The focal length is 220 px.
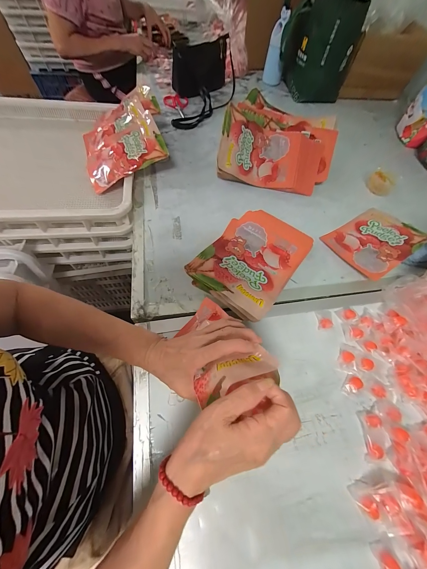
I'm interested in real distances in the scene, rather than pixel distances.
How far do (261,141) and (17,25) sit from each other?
5.463 ft

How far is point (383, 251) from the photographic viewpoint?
52.0cm

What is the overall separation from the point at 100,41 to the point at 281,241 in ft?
3.650

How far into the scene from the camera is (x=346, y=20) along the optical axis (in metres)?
0.687

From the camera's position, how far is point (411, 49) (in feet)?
2.664

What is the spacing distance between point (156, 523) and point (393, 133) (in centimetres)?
128.0

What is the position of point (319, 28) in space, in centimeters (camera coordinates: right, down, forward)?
(36.2, -87.8, 76.1)

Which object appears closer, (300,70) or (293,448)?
(293,448)

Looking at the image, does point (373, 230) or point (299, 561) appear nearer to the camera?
point (299, 561)

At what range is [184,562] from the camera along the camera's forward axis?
0.286 meters

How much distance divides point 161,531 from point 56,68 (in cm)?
211.8

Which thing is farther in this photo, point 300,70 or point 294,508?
point 300,70

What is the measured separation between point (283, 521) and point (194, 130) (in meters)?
0.996

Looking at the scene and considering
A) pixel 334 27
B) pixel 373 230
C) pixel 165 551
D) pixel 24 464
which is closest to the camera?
pixel 165 551

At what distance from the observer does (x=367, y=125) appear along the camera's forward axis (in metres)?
0.900

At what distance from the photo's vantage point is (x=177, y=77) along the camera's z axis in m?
0.855

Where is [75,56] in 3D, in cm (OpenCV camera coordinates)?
(-60.0, -99.1, 96.3)

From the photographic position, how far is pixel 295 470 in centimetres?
33.6

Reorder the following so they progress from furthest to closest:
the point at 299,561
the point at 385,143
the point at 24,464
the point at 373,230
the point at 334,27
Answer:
1. the point at 385,143
2. the point at 334,27
3. the point at 373,230
4. the point at 299,561
5. the point at 24,464

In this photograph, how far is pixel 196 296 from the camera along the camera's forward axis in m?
0.460

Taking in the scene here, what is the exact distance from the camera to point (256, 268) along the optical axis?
1.522 ft

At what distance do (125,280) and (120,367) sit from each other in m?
0.501

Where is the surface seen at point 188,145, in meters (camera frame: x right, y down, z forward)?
(-0.082, -0.453, 0.724)
